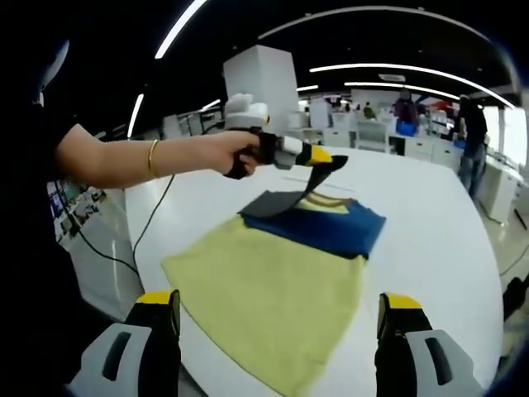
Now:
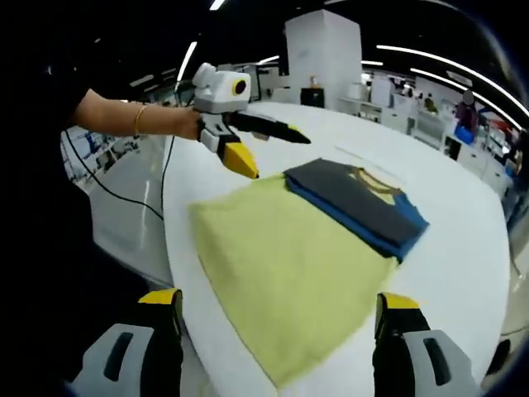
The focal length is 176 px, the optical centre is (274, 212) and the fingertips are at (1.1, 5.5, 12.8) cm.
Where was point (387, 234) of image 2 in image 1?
[348, 240]
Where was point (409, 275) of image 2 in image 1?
[379, 268]
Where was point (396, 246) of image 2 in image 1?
[359, 248]
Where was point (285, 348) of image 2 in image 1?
[289, 364]
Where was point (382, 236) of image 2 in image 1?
[344, 243]
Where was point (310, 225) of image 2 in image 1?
[275, 251]
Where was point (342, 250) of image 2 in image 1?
[309, 265]
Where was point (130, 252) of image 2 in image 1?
[114, 307]
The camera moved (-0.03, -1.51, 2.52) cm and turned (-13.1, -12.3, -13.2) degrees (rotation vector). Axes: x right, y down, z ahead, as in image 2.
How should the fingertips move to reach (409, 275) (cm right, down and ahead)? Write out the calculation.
Match in image 1: (379, 268)
Lens distortion: too large to triangulate
Depth by eye ≈ 19.8 cm
Right of the camera ≈ 20.7 cm
Down from the camera ≈ 9.6 cm
Offset = (right, down, depth) − fingertips = (20.7, 9.6, 19.8) − (1.1, 5.5, 12.8) = (19.6, 4.1, 7.0) cm
Would the fingertips close on that exact spot? no
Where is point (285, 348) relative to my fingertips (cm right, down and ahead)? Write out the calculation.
Match in image 1: (289, 364)
Lens distortion: too large to triangulate
Depth by eye ≈ 15.5 cm
Right of the camera ≈ 1.3 cm
Down from the camera ≈ 15.4 cm
Offset = (right, down, depth) − fingertips = (1.3, 15.4, 15.5) − (1.1, 5.5, 12.8) = (0.2, 9.9, 2.7) cm
Would the fingertips close on that exact spot? no
